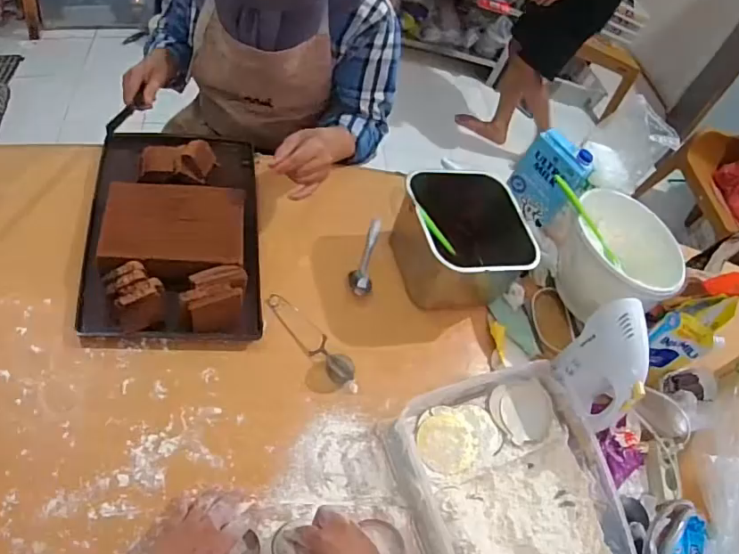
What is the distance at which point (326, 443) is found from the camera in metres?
0.654

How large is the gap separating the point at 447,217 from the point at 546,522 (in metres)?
0.467

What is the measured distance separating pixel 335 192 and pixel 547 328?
0.403 meters

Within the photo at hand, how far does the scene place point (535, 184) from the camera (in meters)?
0.880

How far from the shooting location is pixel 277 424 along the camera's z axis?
64.6 centimetres

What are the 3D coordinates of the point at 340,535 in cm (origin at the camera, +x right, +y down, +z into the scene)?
(-2.0, 24.3, 47.9)

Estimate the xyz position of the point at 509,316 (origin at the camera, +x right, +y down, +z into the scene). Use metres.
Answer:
(0.220, 0.054, 0.841)

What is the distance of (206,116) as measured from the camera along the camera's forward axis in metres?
0.991

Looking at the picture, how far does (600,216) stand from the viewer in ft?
3.039

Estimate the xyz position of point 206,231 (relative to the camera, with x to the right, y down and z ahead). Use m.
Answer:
(-0.209, -0.062, 0.696)

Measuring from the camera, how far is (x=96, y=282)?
64.0 cm

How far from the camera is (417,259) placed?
2.773ft

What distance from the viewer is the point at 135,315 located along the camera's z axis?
0.633m

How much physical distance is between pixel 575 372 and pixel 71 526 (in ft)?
2.251

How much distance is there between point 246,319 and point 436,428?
0.278 meters

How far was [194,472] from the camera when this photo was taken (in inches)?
22.86
